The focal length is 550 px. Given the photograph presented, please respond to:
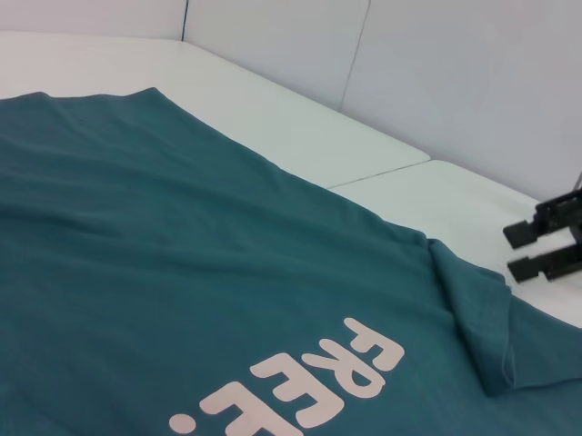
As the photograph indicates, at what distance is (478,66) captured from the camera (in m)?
0.78

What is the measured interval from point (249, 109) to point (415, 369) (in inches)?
20.78

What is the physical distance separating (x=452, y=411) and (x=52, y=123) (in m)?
0.46

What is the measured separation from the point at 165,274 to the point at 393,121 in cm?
58.7

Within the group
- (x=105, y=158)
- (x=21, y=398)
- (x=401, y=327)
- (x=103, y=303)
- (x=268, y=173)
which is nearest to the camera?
(x=21, y=398)

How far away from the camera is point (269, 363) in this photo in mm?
332

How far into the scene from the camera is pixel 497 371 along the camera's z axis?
362mm

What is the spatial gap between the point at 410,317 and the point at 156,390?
20.2 centimetres

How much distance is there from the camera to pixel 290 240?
1.553 ft

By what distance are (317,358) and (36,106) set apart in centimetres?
42.8

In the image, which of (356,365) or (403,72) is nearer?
(356,365)

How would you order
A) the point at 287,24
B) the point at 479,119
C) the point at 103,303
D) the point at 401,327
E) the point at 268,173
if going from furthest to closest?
the point at 287,24 → the point at 479,119 → the point at 268,173 → the point at 401,327 → the point at 103,303

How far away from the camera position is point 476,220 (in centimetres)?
63.6

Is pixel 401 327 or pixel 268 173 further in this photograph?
pixel 268 173

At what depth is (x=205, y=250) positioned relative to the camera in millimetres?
421

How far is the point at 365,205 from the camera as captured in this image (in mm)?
594

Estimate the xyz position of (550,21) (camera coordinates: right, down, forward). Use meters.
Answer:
(0.339, -0.256, 0.715)

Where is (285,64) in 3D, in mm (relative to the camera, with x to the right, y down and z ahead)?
(1, -274, 972)

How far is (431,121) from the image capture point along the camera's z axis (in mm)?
839

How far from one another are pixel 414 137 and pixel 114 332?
25.45 inches

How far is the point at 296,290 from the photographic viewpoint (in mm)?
407

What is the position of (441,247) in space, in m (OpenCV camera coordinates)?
(0.139, 0.023, 0.496)

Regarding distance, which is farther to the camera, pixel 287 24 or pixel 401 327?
pixel 287 24
